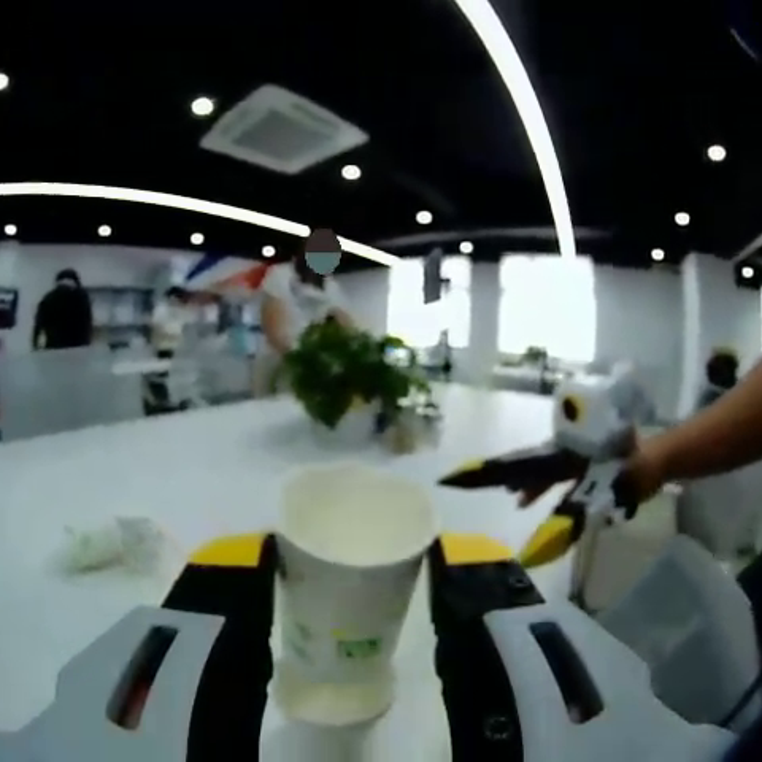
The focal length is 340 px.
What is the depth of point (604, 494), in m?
0.186
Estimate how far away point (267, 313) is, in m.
1.556
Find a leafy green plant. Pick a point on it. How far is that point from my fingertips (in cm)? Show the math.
Where the fingertips would meet: pixel (335, 520), depth ≈ 12.4 cm
Leafy green plant: pixel (337, 369), depth ≈ 74.5 cm
Forward = object depth - fingertip depth = 74.5 - 12.4 = 62.1 cm
Right of the fingertips ≈ -0.8 cm
Down from the fingertips ≈ -9.7 cm
Total distance = √(forward² + right² + down²) = √(62.1² + (-0.8)² + (-9.7)²) = 62.9 cm
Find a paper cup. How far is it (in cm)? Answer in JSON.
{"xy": [356, 535], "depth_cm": 9.6}
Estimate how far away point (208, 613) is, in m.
0.063
